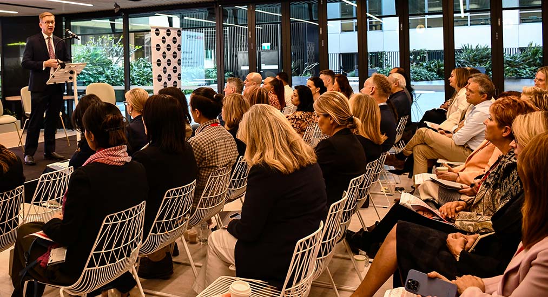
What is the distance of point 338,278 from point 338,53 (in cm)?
758

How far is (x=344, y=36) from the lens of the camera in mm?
10617

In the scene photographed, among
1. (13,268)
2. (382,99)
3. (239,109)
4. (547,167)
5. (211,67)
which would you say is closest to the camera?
(547,167)

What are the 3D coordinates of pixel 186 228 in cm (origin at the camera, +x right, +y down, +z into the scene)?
(-57, 51, 348)

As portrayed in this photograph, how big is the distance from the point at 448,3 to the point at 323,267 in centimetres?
818

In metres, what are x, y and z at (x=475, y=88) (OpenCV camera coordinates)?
(2.02, -0.60, 5.39)

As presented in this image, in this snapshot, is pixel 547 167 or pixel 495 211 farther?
pixel 495 211

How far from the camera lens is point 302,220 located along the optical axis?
2.60 metres

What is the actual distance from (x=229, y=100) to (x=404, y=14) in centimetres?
637

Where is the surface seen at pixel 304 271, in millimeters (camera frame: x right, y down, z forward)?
(136, 544, 2373)

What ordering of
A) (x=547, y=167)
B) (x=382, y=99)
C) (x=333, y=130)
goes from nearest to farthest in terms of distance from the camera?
(x=547, y=167), (x=333, y=130), (x=382, y=99)

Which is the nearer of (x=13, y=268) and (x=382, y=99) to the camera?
(x=13, y=268)

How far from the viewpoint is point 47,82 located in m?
7.15

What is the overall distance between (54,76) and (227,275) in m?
5.27

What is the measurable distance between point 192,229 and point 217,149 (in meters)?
1.05

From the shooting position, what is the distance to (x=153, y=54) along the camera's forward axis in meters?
10.6

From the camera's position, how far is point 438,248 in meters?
2.72

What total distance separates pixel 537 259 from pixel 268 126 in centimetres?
140

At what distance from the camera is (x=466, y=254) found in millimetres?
2588

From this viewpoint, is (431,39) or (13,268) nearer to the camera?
(13,268)

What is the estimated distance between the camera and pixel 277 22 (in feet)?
36.5

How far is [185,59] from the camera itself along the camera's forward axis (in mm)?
12336

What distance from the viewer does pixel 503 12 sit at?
30.7 feet
